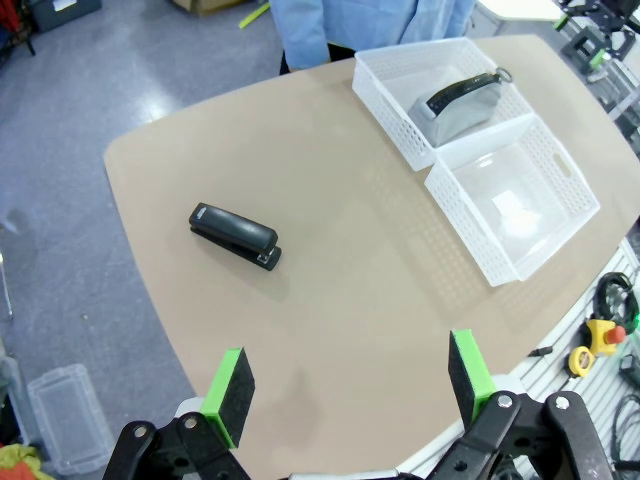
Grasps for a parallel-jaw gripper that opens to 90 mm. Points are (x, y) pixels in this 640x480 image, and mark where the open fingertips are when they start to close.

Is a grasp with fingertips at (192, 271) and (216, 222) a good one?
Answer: No

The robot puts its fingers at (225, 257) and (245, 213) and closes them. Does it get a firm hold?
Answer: Yes

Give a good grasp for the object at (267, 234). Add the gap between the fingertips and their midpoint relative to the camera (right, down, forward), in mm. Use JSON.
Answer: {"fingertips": [[226, 255], [241, 213]], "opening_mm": 57, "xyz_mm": [-106, -14, 431]}

